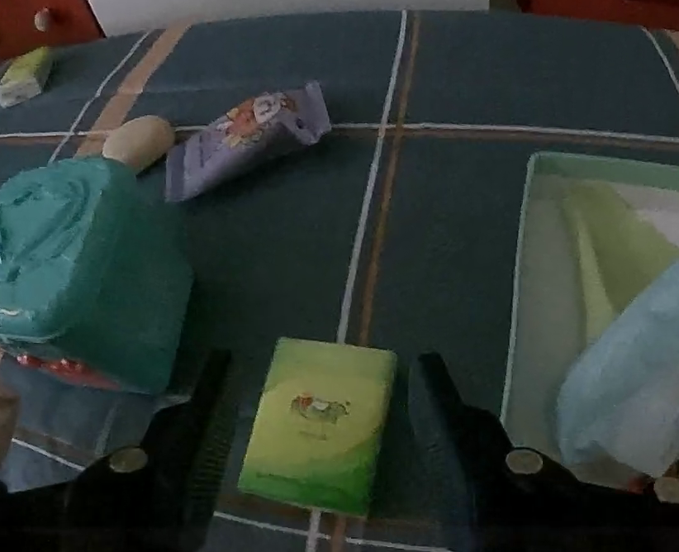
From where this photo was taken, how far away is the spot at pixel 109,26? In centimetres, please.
About 45.5 centimetres.
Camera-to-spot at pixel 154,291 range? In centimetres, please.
Around 20.3 centimetres.
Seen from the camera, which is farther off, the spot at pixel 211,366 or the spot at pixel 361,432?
That's the spot at pixel 361,432.
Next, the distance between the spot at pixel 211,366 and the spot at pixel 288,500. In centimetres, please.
Roughly 8.1 centimetres in a straight line.
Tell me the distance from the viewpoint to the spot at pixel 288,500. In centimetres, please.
About 16.7 centimetres.
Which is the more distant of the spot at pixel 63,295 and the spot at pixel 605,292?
That's the spot at pixel 605,292.
